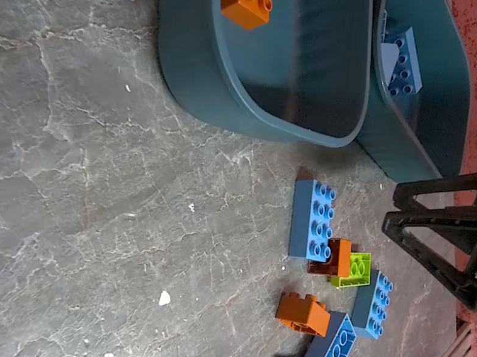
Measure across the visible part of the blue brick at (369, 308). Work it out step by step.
Real span ≈ 6.7 cm
Opposite edges: (363, 336), (379, 271)
Span in pixels = √((379 − 363)² + (336 − 271)²) = 67 px
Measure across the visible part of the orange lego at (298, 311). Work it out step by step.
Real span ≈ 4.3 cm
Opposite edges: (278, 306), (329, 320)
Span in pixels = √((329 − 278)² + (320 − 306)²) = 53 px
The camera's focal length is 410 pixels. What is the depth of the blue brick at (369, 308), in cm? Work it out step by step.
Depth = focal length × real span ÷ span in pixels = 410 × 6.7 ÷ 67 = 41.0 cm
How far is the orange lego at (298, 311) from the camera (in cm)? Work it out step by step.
Depth = focal length × real span ÷ span in pixels = 410 × 4.3 ÷ 53 = 33.3 cm
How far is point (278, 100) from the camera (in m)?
0.333
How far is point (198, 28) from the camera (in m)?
0.209
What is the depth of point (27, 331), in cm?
20.3
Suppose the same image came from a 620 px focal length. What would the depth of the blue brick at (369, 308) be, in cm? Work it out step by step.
Depth = focal length × real span ÷ span in pixels = 620 × 6.7 ÷ 67 = 62.0 cm
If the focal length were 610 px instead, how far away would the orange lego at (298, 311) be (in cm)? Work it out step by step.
Depth = focal length × real span ÷ span in pixels = 610 × 4.3 ÷ 53 = 49.5 cm
